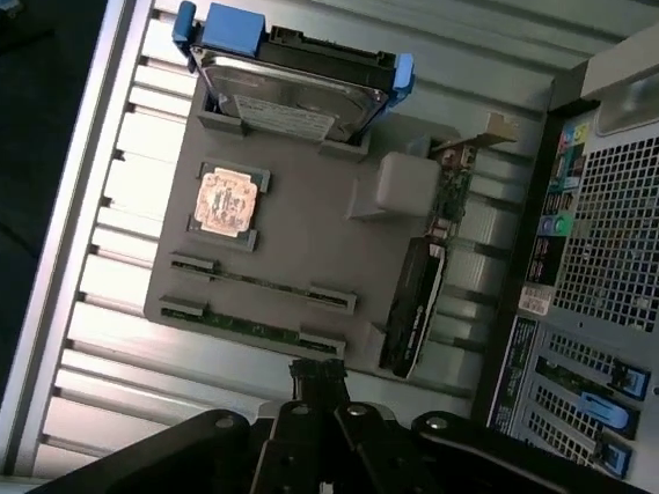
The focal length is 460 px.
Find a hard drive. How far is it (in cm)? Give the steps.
Pixel: (292, 83)
Edges: (182, 51), (390, 107)
Size in pixels = sqrt((390 - 182)**2 + (107 - 51)**2) = 215 px
Physical size ~ 11.1 cm
Depth = focal length * physical size / size in pixels = 460 * 11.1 / 215 = 23.7 cm
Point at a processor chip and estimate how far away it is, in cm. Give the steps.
Pixel: (227, 192)
Edges: (218, 234), (233, 171)
Size in pixels = sqrt((233 - 218)**2 + (234 - 171)**2) = 65 px
Physical size ~ 5.0 cm
Depth = focal length * physical size / size in pixels = 460 * 5.0 / 65 = 35.4 cm
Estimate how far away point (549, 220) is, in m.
0.342
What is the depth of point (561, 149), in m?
0.348
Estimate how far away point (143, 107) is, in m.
0.375
